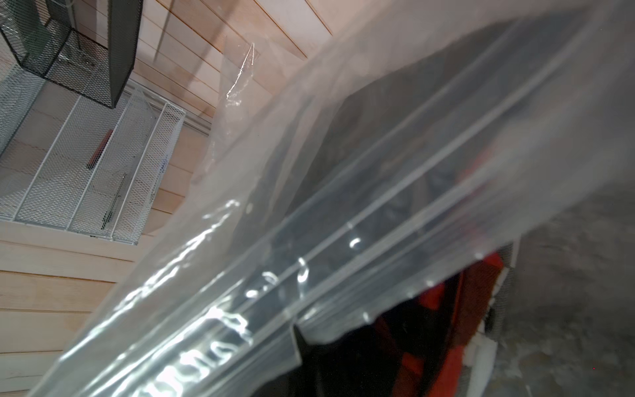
ok so the spot at pixel [520, 348] and the spot at pixel [357, 357], which one is further away from the camera in this shot the spot at pixel [520, 348]
For the log: distance between the spot at pixel [135, 192] and the spot at pixel [72, 110]? ~20.3 cm
Can you tell how far the spot at pixel [135, 192] is from the camera? ~54.2 cm
Tell me the distance from the camera to the spot at pixel [72, 110]. ~49.2 cm
